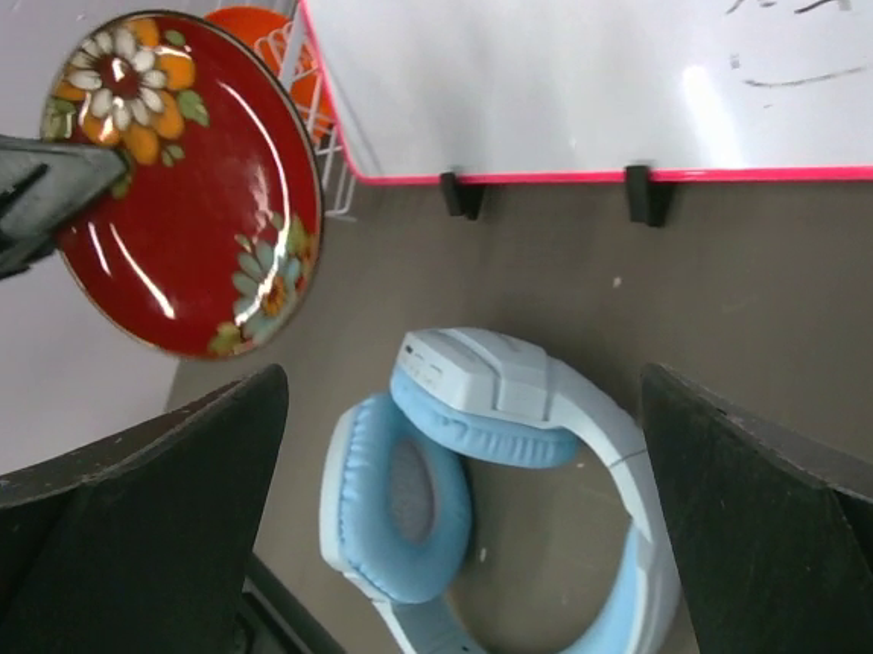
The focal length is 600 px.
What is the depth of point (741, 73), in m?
0.262
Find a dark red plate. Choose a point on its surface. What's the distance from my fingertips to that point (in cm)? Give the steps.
Where the fingertips would meet: pixel (462, 375), depth ≈ 14.9 cm
Dark red plate: pixel (195, 254), depth ≈ 28.2 cm
Ahead = object depth − fingertip depth = 28.2 − 14.9 = 13.3 cm
Right of the fingertips ≈ -13.0 cm
Down from the fingertips ≈ -3.9 cm
Total distance = √(ahead² + right² + down²) = √(13.3² + (-13.0)² + (-3.9)²) = 19.0 cm
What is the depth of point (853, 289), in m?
0.263
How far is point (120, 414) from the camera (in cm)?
78.0
